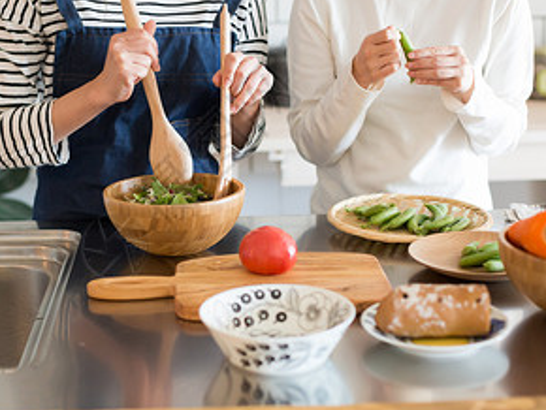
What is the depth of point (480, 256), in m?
1.49
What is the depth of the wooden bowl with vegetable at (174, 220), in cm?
156.2
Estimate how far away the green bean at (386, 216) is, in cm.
172.9
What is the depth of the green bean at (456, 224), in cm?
170.0
